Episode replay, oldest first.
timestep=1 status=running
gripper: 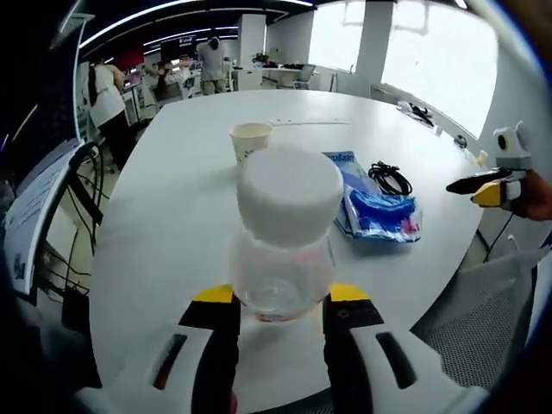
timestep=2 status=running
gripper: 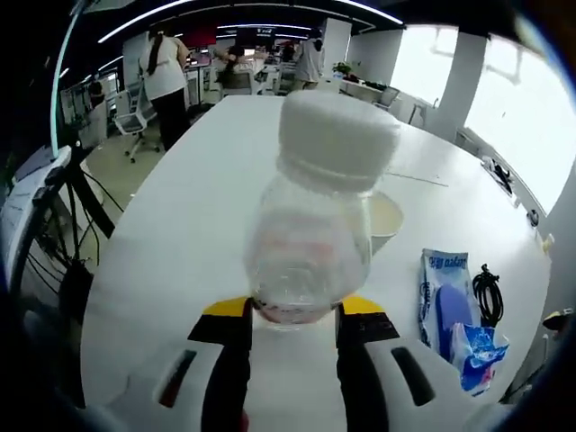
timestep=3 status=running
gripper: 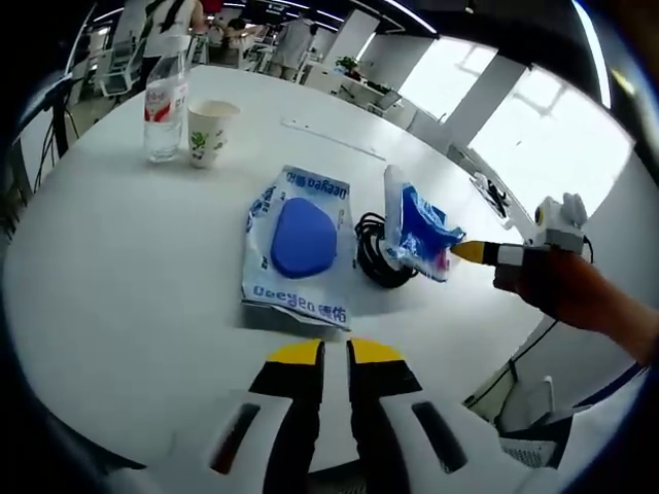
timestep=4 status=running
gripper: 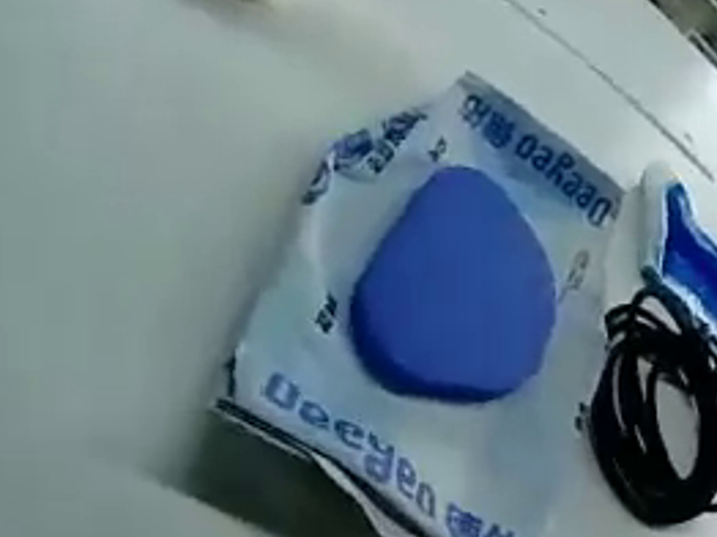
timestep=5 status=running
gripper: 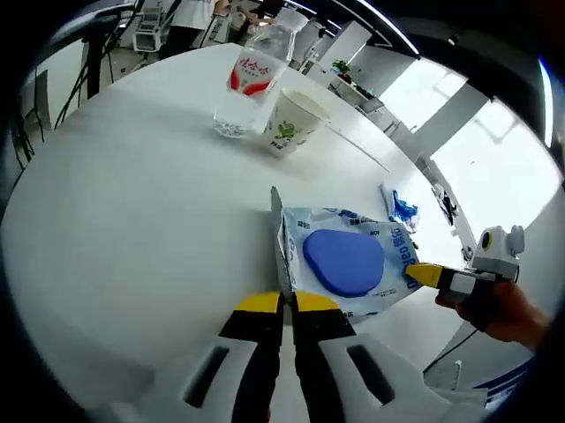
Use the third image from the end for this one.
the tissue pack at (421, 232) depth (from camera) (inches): 8.7
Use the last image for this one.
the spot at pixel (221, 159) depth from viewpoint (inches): 7.7
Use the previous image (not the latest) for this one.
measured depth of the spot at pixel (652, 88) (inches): 20.4
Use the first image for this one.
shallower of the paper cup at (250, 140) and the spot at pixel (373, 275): spot at pixel (373, 275)
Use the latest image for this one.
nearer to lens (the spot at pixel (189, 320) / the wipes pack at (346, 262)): spot at pixel (189, 320)
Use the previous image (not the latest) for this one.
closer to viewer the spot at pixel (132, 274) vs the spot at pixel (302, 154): spot at pixel (132, 274)
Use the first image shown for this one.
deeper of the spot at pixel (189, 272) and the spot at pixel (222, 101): spot at pixel (222, 101)
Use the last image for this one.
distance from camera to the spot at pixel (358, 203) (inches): 12.0
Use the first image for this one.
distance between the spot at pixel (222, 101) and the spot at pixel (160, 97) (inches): 70.5
